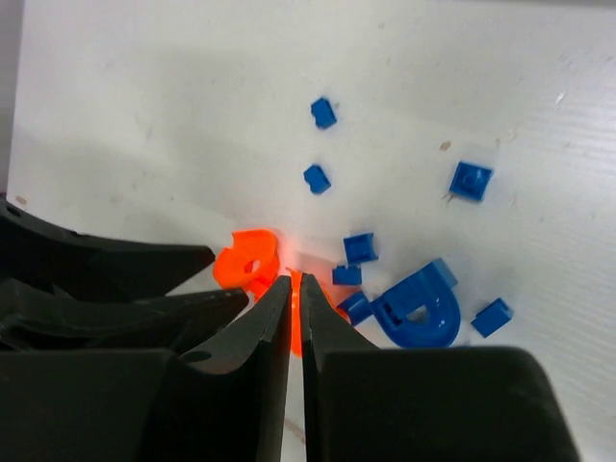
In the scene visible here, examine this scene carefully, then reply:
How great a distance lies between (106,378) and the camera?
39mm

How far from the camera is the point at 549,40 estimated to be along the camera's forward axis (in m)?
0.169

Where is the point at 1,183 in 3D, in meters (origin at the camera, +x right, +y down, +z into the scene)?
(-0.417, -0.068, 0.509)

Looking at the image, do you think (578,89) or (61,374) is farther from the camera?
(578,89)

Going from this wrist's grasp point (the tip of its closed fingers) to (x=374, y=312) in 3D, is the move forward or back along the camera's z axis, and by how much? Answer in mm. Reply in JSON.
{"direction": "forward", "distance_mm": 63}

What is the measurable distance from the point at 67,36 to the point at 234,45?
9.89 inches

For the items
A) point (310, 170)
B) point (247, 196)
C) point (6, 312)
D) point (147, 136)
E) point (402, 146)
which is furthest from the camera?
point (147, 136)

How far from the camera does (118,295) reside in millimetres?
228

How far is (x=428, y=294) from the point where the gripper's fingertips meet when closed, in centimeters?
7.5

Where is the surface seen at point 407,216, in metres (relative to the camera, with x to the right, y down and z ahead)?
(0.053, -0.010, 0.208)

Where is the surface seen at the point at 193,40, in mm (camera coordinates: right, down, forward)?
(-90, -150, 293)

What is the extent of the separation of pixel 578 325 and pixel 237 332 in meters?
0.159

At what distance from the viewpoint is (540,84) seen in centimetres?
17.2

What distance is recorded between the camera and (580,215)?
0.166 m

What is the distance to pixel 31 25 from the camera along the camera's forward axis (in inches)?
17.42

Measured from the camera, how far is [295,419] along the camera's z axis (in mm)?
256

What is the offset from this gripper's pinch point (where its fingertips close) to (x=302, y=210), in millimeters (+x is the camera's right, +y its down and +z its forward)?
(1, -34, 97)

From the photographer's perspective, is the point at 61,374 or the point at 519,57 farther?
the point at 519,57

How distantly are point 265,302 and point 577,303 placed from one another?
0.142 m

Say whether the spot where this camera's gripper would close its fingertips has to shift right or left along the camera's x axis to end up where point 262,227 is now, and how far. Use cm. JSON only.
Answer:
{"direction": "left", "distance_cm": 2.8}

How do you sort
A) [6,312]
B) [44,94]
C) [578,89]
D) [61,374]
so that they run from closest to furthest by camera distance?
[61,374]
[6,312]
[578,89]
[44,94]

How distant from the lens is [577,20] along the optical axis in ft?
0.536

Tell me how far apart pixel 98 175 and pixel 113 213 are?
0.147ft

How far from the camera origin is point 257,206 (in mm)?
266

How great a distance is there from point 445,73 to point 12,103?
54.0 cm

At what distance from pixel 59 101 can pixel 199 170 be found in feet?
0.801
